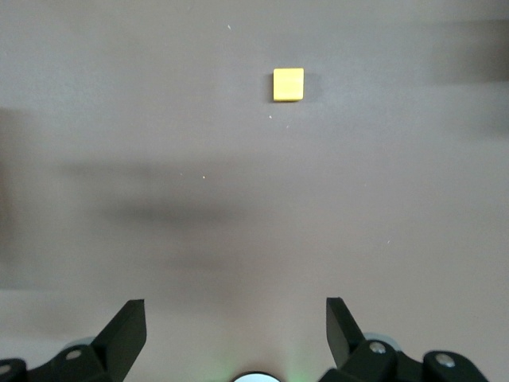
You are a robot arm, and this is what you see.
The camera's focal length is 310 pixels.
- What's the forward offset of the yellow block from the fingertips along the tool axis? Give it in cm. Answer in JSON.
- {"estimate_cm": 37.5}
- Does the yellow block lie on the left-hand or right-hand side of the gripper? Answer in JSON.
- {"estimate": "right"}
